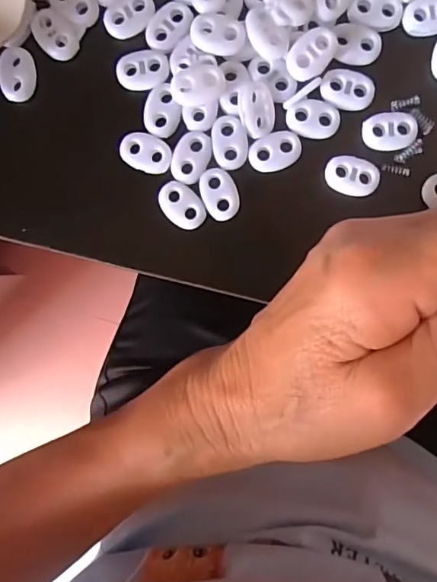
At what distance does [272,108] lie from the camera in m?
0.209

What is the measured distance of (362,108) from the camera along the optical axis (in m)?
0.210

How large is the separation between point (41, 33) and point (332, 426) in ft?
0.648

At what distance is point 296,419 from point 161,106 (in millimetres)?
141

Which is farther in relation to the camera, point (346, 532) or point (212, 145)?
point (346, 532)

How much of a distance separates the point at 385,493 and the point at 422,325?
0.577ft

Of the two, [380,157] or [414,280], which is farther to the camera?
[380,157]

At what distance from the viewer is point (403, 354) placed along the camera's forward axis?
0.465 ft

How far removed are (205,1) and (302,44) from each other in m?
0.044

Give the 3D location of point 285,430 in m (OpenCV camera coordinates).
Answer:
(0.021, 0.044, 0.157)

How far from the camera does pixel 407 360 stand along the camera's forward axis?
0.461ft

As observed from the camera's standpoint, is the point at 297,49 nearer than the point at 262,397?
No

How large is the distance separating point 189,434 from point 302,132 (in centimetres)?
13.2

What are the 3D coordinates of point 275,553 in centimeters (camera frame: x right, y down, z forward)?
(2.9, 13.2, 25.0)

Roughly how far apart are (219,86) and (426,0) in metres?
0.093

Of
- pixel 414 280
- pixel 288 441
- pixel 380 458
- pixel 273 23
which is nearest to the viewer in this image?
pixel 414 280

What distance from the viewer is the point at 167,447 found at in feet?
0.580

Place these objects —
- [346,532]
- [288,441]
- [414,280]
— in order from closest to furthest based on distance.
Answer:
[414,280] < [288,441] < [346,532]

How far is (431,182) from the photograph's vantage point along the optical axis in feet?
0.689

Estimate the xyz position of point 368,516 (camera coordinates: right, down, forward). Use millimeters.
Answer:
(80, 120, 264)

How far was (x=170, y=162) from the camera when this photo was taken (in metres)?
0.213

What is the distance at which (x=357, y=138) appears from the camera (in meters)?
0.211

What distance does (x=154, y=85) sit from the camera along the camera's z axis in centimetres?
21.1
